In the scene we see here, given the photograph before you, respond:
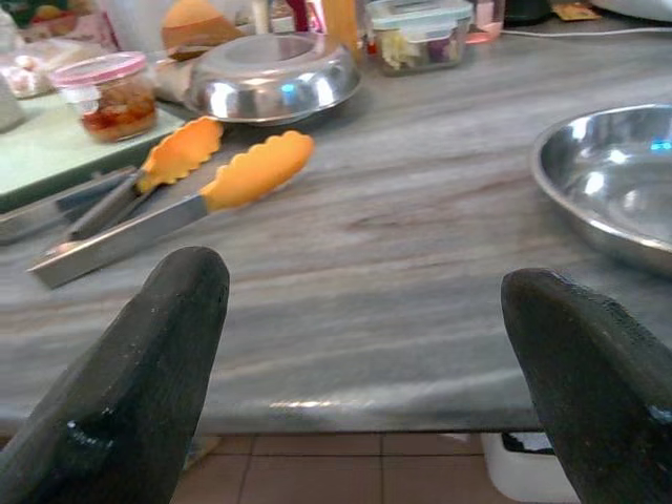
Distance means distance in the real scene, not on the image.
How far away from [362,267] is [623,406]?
164mm

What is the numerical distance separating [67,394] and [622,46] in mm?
587

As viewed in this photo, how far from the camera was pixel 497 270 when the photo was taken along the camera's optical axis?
20.8 centimetres

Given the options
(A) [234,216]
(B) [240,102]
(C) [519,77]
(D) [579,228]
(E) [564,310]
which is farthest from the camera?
(C) [519,77]

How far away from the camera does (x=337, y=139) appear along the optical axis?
0.357 m

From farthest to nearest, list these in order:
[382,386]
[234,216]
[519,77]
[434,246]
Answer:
[519,77] > [234,216] > [434,246] > [382,386]

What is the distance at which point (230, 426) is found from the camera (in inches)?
6.55

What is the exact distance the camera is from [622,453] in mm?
63

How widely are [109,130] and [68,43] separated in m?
0.345

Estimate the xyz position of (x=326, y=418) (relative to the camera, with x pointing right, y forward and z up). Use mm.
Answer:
(-4, 162, -65)

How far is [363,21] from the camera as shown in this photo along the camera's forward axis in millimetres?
478

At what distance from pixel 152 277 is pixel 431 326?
0.427ft

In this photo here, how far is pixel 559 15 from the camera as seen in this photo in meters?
0.590

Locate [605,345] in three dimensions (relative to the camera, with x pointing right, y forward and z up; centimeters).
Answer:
(4.3, 6.7, -1.5)

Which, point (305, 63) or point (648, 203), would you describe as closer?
point (648, 203)

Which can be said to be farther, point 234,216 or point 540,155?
point 234,216

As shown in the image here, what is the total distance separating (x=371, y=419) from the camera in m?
0.160

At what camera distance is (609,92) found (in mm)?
363

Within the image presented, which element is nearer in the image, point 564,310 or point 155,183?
point 564,310

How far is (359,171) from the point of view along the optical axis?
0.305 metres

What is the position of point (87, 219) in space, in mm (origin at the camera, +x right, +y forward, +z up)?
(-159, 269, 19)

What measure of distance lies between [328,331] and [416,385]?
47 mm

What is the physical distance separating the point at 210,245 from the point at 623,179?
0.786 feet
